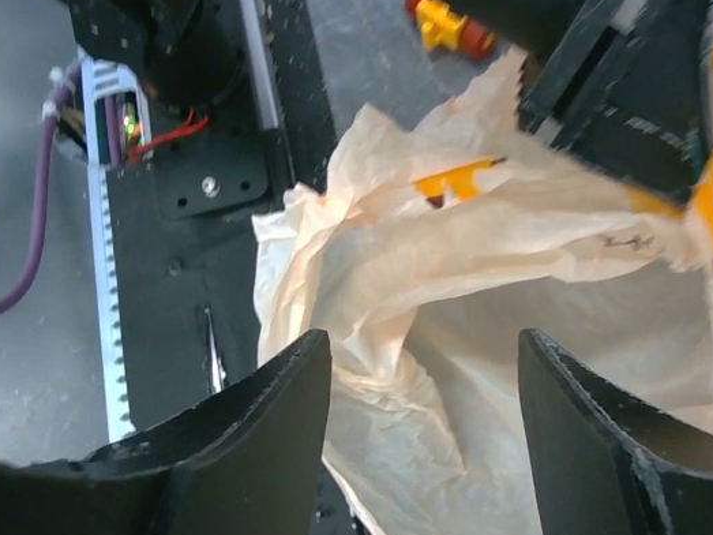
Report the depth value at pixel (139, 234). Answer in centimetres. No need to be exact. 38cm
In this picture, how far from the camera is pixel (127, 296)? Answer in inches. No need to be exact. 15in
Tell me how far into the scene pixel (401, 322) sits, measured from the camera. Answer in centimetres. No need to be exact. 25cm
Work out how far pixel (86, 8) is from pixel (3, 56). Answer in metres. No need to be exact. 0.20m
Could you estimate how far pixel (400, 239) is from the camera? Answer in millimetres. 238mm
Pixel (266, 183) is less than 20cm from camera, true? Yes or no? no
